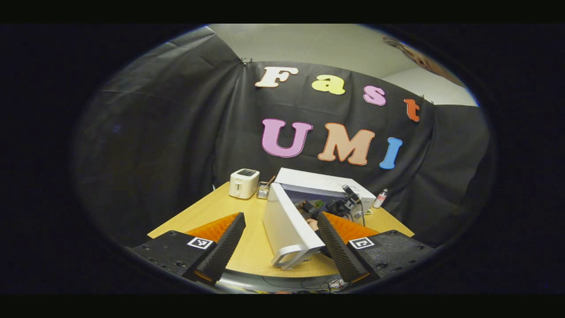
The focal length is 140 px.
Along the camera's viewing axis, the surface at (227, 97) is 810 mm out.
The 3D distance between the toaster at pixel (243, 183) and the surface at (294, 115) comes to 549 mm.
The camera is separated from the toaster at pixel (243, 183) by 716 mm.
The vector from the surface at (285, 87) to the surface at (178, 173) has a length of 883 mm.
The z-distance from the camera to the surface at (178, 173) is 649 mm.
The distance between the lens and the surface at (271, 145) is 890 mm.
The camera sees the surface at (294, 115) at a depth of 823 mm.
